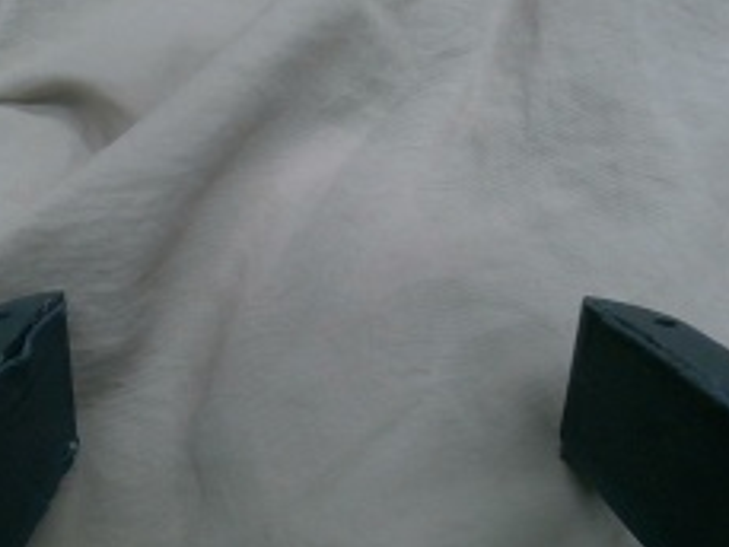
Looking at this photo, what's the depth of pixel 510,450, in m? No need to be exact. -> Approximately 0.10 m.
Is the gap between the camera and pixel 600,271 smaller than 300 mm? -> yes
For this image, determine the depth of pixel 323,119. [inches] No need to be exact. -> I'd say 5 in.
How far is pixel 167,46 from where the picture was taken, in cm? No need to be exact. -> About 13 cm.
